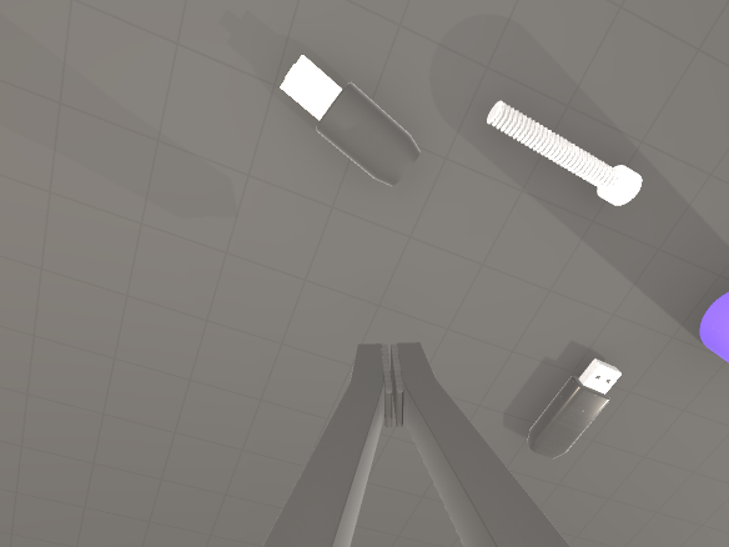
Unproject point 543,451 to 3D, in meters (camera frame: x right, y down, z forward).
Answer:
(0.082, 0.081, 0.185)

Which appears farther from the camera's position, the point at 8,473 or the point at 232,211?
the point at 8,473

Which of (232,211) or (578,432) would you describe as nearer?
(232,211)

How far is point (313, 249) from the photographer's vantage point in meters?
0.155

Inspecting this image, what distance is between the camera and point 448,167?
0.143 m

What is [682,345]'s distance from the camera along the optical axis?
17.4 cm

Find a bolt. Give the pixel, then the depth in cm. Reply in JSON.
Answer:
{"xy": [568, 155], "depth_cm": 13.3}

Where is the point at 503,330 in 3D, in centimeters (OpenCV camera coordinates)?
(5.8, 2.4, 17.0)

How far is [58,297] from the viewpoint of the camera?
162mm

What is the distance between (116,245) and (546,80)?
16.2 centimetres

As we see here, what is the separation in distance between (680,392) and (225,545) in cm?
23.8

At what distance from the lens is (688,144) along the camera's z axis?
0.141 meters

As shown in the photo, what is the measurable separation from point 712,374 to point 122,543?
30.0cm

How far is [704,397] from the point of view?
0.185 metres

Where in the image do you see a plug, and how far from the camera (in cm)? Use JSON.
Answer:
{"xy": [352, 123], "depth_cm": 12.4}

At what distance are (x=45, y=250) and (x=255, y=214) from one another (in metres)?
0.079

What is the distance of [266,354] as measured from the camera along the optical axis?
0.173 m

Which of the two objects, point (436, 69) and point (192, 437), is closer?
point (436, 69)

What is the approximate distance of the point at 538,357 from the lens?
17.5cm
